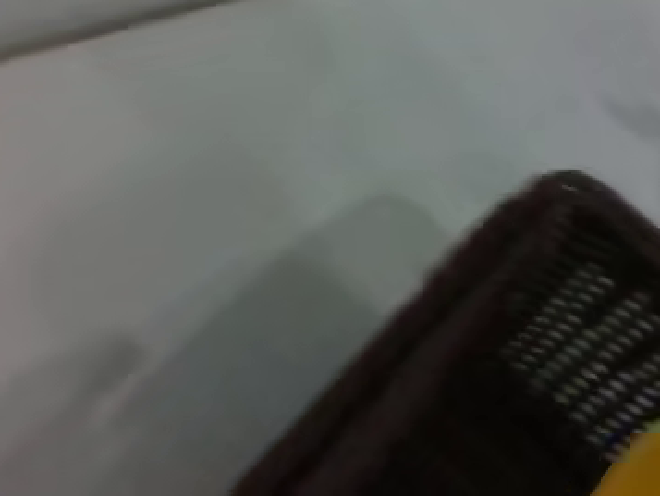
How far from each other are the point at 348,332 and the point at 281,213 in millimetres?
64

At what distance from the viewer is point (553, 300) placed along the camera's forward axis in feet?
1.600

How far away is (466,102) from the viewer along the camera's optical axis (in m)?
0.610

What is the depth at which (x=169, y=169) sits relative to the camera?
510mm

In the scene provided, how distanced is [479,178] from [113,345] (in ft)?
0.735

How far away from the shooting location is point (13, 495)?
42.1cm

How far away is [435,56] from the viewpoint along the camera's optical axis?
615 mm

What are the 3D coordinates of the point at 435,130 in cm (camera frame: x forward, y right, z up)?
(59.2, 5.6, 6.2)

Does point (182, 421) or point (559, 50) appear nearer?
point (182, 421)

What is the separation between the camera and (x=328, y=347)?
1.660ft

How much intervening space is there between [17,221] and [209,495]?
0.137m

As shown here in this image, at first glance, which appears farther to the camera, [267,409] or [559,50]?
[559,50]

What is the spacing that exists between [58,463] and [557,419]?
22.2 cm

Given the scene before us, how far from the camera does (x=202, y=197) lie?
0.511m

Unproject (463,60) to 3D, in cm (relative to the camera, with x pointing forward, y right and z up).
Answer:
(62.4, 7.4, 10.5)

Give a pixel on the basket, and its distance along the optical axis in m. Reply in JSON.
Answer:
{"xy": [459, 450], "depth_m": 0.496}

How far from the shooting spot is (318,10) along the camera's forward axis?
592 mm
